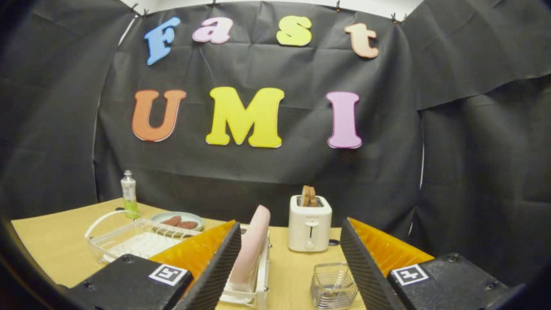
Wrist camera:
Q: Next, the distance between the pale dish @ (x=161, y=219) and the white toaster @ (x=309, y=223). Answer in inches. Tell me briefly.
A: Close to 22.3 inches.
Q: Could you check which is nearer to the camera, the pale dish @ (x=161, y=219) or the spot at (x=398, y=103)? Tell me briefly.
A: The nearer one is the pale dish @ (x=161, y=219).
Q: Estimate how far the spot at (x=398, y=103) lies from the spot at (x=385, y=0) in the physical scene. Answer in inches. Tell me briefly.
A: Close to 38.3 inches.
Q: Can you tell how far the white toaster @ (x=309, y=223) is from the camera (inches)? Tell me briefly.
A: Maybe 21.2 inches.
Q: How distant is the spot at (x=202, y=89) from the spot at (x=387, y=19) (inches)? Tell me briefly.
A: About 48.2 inches apart.
